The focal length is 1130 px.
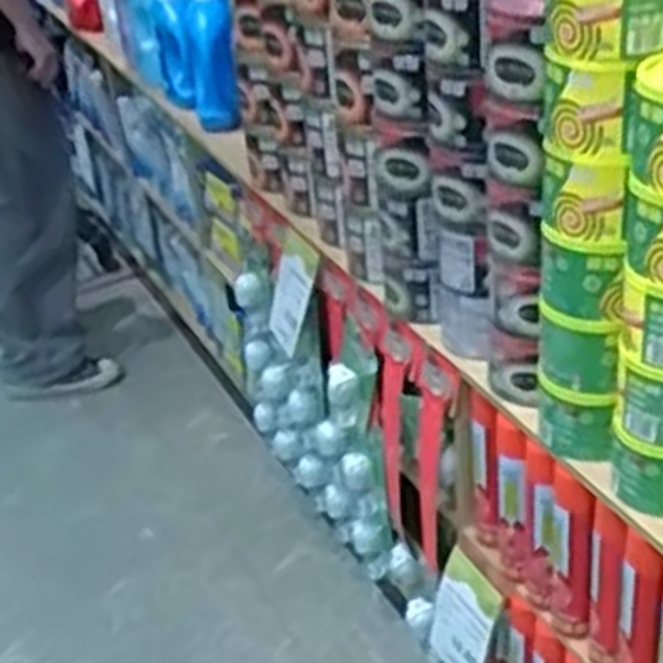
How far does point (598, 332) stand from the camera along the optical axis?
1.334 meters

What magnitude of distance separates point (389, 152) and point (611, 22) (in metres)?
0.608

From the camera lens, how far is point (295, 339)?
87.77 inches

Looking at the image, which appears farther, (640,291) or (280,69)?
(280,69)

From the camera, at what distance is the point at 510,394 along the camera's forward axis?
156.1 centimetres

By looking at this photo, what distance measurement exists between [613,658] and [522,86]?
774 millimetres

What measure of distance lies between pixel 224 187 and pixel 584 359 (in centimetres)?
162.3

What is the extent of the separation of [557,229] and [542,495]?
0.420m

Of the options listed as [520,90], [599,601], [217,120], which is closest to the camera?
[520,90]

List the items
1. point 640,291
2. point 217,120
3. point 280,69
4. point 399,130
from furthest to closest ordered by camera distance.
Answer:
point 217,120 → point 280,69 → point 399,130 → point 640,291

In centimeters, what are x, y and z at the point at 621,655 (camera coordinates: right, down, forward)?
(39.5, 44.1, 147.0)

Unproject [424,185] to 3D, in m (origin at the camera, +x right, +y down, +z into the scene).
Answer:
(0.139, -0.213, 1.689)

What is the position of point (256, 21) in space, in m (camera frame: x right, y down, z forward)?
(-0.129, -0.557, 2.149)

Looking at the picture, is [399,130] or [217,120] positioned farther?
[217,120]

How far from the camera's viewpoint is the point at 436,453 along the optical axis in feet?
6.073

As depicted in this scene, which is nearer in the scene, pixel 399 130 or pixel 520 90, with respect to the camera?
pixel 520 90

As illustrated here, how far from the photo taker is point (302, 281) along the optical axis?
2213 mm

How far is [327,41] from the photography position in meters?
1.822

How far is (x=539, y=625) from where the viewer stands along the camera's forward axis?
1.660 m

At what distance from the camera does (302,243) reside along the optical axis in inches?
88.87

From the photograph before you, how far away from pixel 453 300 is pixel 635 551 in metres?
0.516

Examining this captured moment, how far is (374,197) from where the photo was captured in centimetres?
183.4

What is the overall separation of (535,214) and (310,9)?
2.192 feet
